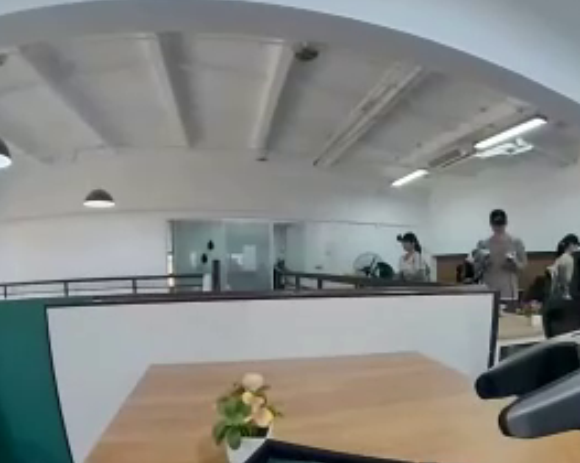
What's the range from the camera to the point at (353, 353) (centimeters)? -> roughly 118.2 cm
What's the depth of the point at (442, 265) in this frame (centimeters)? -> roughly 580.9 cm
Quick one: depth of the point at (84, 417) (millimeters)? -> roughly 987 mm
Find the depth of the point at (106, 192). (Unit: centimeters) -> roughly 563.4 cm
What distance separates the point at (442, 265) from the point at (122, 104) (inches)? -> roughly 236.2 in
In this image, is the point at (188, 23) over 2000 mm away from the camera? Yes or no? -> no
